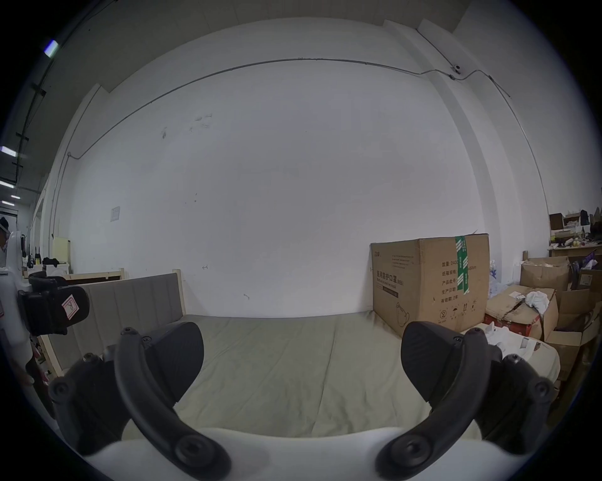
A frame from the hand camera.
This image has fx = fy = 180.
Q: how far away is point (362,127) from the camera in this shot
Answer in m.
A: About 1.300 m.
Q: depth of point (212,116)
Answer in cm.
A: The camera is 135.0 cm from point (212,116).
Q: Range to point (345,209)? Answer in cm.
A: It's 126.3 cm away.
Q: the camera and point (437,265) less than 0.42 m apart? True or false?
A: false
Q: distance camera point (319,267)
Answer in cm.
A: 124.5 cm from the camera.
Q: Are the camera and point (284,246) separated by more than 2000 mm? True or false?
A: false
